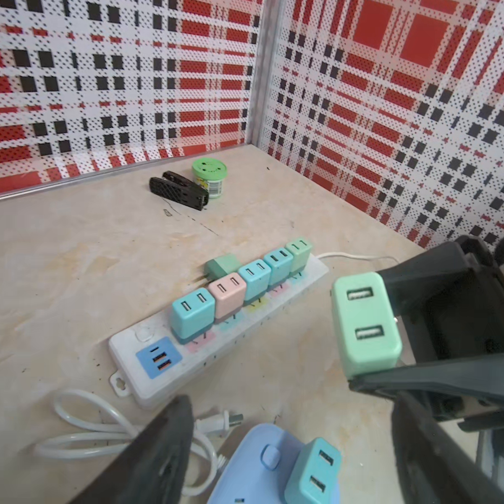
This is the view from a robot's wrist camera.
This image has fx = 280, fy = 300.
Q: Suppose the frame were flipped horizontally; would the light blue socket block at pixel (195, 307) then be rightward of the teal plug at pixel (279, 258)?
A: yes
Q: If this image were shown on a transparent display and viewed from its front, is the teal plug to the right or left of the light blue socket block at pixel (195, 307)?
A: right
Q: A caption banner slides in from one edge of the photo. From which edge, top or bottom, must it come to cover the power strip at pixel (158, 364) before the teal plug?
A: bottom
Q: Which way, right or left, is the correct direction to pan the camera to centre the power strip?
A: left
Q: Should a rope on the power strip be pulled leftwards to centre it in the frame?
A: no
